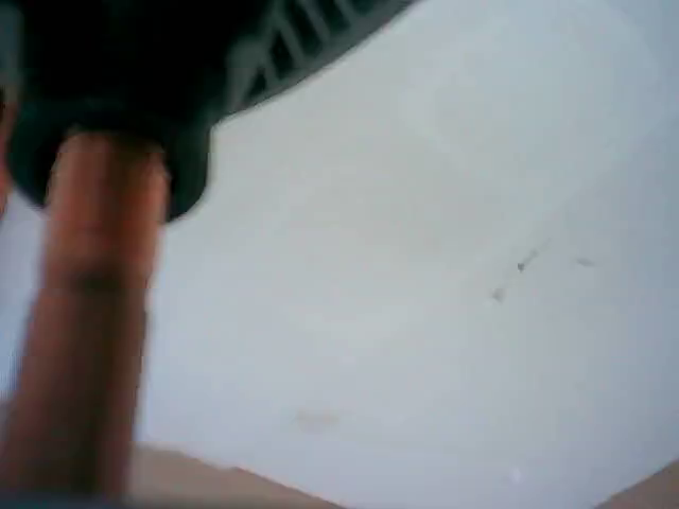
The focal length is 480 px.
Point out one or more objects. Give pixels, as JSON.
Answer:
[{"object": "sleeve", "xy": [96, 318]}]

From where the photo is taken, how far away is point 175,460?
167 millimetres

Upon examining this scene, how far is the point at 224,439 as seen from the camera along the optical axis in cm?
16.3

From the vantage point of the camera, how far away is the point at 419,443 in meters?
0.17
